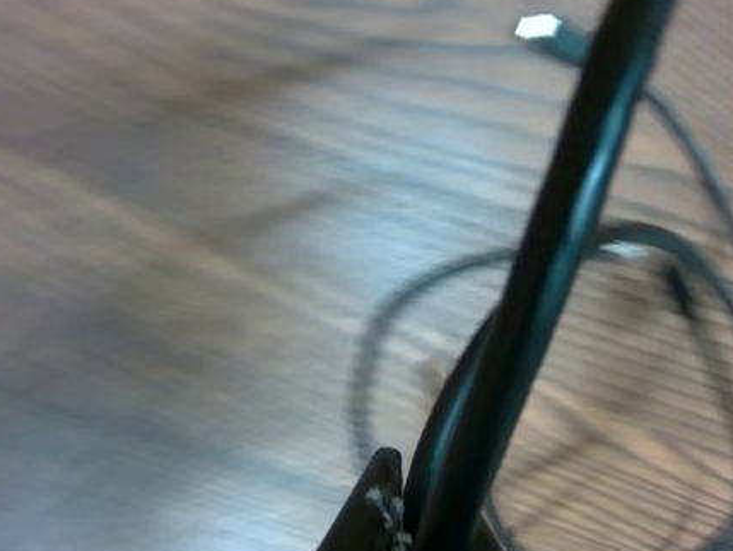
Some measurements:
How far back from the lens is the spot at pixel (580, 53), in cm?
It's roughly 22.1 centimeters from the lens.

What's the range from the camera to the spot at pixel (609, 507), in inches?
It's 9.9 inches away.

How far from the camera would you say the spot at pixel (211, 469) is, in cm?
That's 21.9 centimeters.

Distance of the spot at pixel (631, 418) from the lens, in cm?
It's 24.6 centimeters away.

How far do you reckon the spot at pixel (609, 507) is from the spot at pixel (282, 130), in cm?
Roughly 22.2 centimeters.

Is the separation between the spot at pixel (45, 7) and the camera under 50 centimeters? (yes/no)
yes

